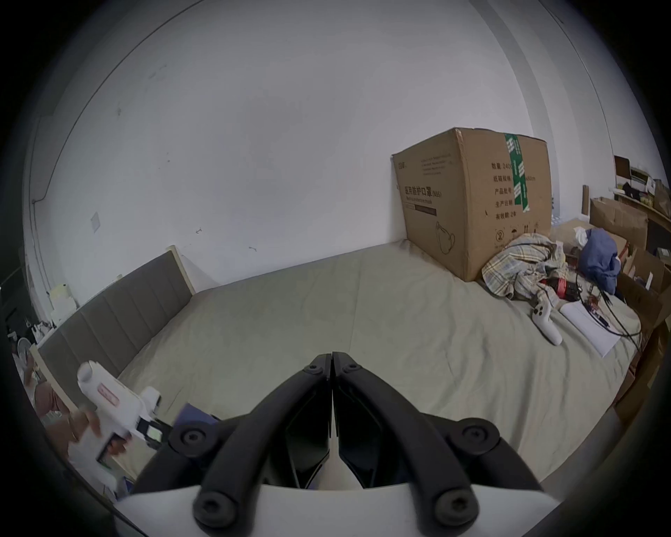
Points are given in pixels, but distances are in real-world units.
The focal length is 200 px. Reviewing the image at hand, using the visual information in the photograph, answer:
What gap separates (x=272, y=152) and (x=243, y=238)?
535 mm

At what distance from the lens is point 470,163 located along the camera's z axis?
436 millimetres

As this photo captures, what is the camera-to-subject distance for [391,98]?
0.822 meters

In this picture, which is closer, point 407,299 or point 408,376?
point 408,376

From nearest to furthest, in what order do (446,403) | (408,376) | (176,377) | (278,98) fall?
(446,403), (408,376), (176,377), (278,98)

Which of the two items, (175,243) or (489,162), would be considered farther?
(175,243)

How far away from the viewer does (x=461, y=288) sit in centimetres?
56.1

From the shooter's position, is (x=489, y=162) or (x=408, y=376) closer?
(x=408, y=376)

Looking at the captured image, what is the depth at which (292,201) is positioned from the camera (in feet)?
3.437

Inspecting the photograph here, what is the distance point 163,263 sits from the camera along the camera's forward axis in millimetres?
953

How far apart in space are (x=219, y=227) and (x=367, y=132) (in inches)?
40.26

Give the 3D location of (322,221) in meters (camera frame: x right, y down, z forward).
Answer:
(-0.075, -0.271, 1.100)

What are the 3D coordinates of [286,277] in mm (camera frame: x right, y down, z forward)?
(-260, 42, 1027)

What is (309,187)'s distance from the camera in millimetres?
1025

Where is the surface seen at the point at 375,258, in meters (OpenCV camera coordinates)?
(0.199, -0.054, 0.971)

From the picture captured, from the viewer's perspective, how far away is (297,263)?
119.0cm

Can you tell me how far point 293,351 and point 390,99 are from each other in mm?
1293

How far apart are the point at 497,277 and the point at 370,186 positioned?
2.609ft

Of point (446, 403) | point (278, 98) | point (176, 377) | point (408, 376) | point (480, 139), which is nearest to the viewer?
point (446, 403)

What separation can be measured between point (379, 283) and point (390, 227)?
0.525 meters

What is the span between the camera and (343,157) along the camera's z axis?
965 mm

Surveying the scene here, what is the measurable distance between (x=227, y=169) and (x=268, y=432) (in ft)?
4.117

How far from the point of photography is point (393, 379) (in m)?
0.354
